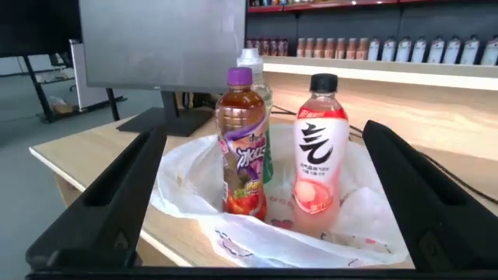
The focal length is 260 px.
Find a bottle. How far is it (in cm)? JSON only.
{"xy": [241, 108], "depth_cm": 28.1}
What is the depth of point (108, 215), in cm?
7.0
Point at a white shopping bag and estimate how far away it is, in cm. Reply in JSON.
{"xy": [362, 242], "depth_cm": 29.8}
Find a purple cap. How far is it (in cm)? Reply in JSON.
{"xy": [239, 73], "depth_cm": 27.9}
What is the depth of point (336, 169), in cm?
30.1
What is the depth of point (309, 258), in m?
0.277
